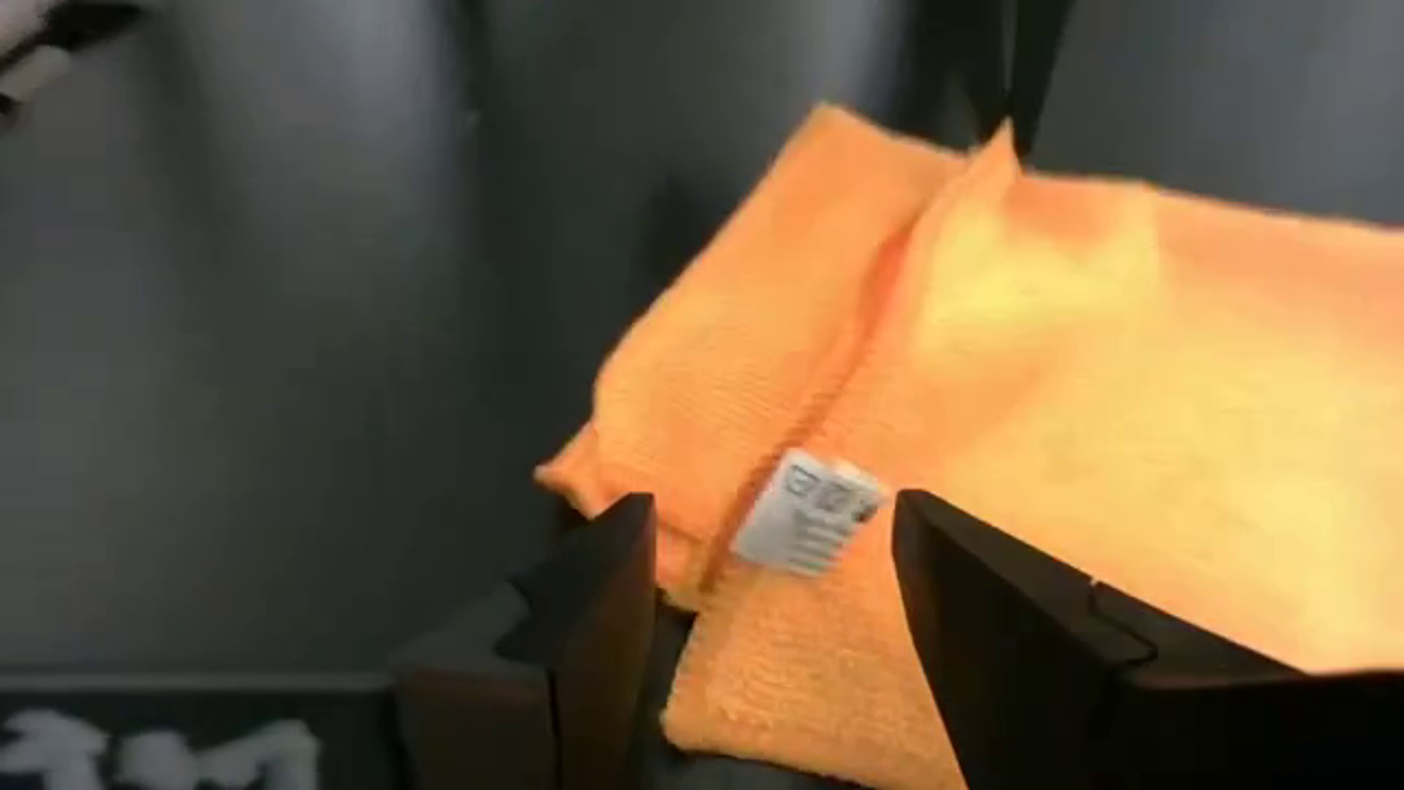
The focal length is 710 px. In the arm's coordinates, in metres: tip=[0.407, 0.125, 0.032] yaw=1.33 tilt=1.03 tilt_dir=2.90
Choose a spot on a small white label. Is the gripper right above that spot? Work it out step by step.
Small white label: pixel (806, 510)
Spot straight below the gripper: (758, 597)
Error right in the picture ≈ 0.008 m
Error up in the picture ≈ 0.010 m
Picture right, in the arm's axes = (cos(yaw), sin(yaw)) = (cos(1.33), sin(1.33)) = (0.238, 0.971)
Picture up, in the arm's axes = (-sin(yaw), cos(yaw)) = (-0.971, 0.238)
Move = error right × picture right + error up × picture up = 0.008 × (0.238, 0.971) + 0.010 × (-0.971, 0.238) = (-0.008, 0.010) m
Goal = tip + move = (0.407, 0.125) + (-0.008, 0.010) = (0.399, 0.135) m
Length of the move = √((-0.008)² + 0.010²) = 0.013 m
Lined up (within 0.02 m)? 0.013 < 0.02, so yes
